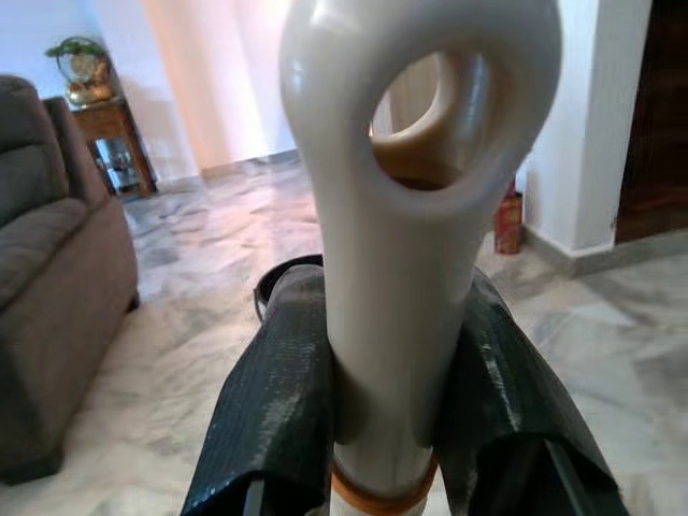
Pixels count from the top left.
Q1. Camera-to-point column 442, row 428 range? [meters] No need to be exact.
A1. 0.07 m.

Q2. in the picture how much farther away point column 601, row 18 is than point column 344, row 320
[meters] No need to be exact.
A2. Approximately 1.03 m.

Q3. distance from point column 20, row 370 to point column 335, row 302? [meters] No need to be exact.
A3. That's roughly 1.15 m.

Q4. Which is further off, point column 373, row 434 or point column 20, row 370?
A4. I think point column 20, row 370.

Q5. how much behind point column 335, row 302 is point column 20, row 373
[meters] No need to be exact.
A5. 0.88 m.

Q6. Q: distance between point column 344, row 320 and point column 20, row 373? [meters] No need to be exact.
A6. That's roughly 1.16 m.

